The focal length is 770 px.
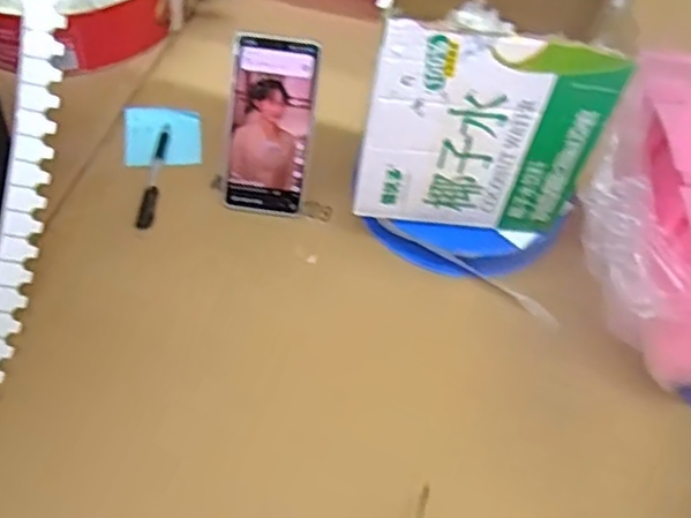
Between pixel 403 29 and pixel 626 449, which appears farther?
pixel 626 449

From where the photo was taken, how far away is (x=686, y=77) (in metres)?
0.688

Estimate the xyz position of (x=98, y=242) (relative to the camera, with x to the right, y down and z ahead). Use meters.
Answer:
(-0.220, -0.014, 0.669)

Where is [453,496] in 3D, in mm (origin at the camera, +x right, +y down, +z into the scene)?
(82, 180, 592)

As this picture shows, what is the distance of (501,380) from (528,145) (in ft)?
0.641

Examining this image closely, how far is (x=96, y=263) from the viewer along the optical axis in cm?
65.5

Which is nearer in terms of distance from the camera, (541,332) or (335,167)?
(541,332)

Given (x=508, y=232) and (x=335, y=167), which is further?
(x=335, y=167)

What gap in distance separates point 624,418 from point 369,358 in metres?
0.208

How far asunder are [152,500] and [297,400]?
141mm

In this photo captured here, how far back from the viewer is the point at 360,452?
622mm

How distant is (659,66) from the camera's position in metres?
0.689

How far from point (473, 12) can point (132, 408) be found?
446 mm

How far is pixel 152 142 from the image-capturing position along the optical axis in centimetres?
75.9

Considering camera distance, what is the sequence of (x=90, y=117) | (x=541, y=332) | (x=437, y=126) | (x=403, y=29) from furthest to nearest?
(x=90, y=117), (x=541, y=332), (x=437, y=126), (x=403, y=29)

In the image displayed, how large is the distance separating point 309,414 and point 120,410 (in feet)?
0.511

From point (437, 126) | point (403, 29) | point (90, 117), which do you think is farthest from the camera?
point (90, 117)

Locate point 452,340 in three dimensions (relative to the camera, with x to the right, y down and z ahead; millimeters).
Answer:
(93, 71, 680)

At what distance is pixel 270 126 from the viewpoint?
2.259ft

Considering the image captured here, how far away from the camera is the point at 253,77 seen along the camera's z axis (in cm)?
67.1

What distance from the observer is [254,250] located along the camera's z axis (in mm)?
707

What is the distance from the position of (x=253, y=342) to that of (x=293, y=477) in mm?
120

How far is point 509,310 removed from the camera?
2.285 ft
